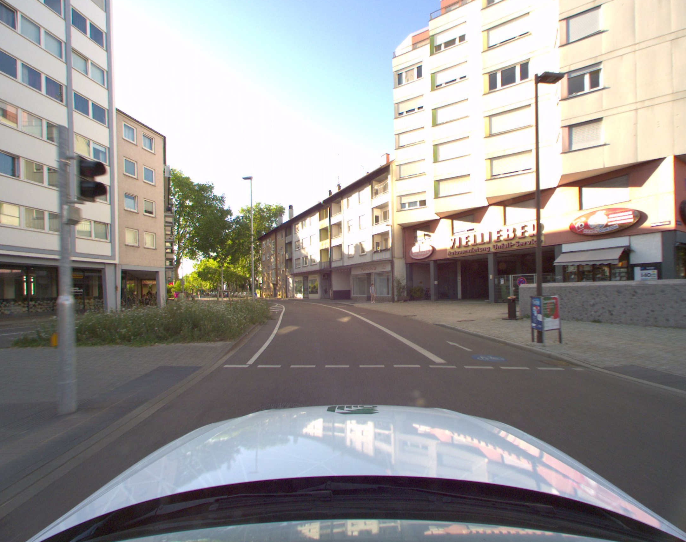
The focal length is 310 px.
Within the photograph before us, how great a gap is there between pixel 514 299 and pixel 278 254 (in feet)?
163

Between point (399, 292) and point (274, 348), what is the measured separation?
21383 millimetres

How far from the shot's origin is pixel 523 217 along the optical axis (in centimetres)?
1997

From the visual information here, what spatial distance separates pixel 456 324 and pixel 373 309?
1047 centimetres

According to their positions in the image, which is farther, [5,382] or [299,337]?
[299,337]

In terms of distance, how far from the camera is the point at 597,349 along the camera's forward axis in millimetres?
7470

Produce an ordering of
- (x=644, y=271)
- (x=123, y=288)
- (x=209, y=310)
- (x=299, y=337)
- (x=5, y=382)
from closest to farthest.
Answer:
(x=5, y=382) < (x=299, y=337) < (x=209, y=310) < (x=644, y=271) < (x=123, y=288)

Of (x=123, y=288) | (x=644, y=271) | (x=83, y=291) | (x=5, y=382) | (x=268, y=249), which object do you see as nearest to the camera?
(x=5, y=382)

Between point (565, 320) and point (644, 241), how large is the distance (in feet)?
26.0

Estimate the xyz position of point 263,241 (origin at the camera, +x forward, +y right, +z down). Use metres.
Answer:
(67.21, -17.16, -6.32)

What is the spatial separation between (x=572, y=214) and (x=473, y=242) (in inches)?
254

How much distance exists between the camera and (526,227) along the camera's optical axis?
19.6 meters

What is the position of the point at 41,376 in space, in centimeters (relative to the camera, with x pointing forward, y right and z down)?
(637, -626, 216)

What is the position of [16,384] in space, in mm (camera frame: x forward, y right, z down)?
(5945, -6328, 2172)

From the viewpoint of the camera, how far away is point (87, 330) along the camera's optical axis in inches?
360

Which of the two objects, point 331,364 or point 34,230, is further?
point 34,230

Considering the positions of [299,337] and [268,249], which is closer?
[299,337]

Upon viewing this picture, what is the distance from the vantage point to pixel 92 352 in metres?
8.27

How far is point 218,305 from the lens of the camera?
11918 mm

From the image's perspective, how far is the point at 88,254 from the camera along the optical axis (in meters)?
21.6

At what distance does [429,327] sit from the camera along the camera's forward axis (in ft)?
43.3

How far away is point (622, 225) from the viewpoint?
1534 cm

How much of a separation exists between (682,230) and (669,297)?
28.4 feet
